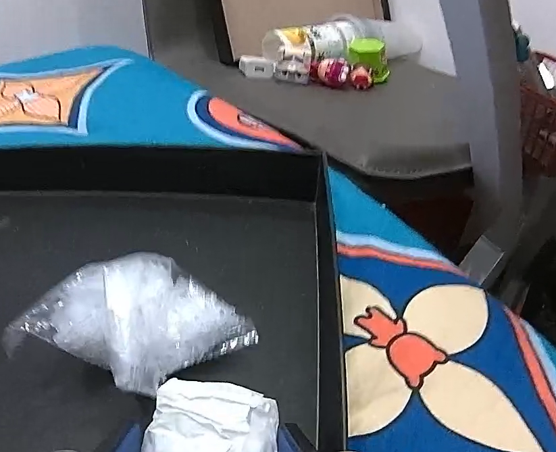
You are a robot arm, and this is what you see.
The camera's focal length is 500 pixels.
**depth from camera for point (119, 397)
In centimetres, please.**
About 18 centimetres from the camera.

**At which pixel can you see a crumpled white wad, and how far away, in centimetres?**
(208, 450), 12 centimetres

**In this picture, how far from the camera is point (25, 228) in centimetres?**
Somewhere near 27 centimetres.

